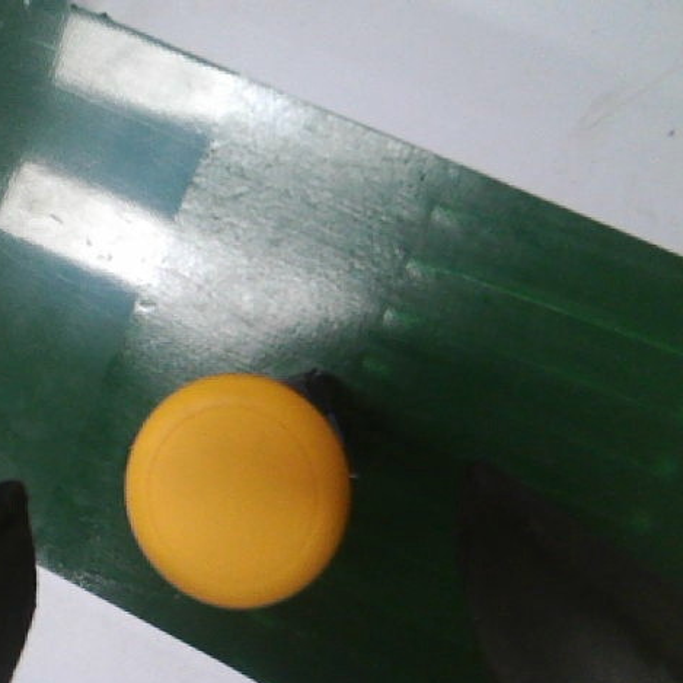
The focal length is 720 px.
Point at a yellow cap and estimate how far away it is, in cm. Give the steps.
Location: (238, 488)
Edge pixels: (155, 408), (320, 572)
Size in pixels = √((320 − 155)² + (572 − 408)²) = 233 px
Real size ≈ 3.4 cm
Distance from the camera = focal length × real size ÷ size in pixels = 720 × 3.4 ÷ 233 = 10.5 cm
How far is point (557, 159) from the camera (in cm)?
25.5
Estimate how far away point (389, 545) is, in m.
0.189
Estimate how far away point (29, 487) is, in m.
0.203
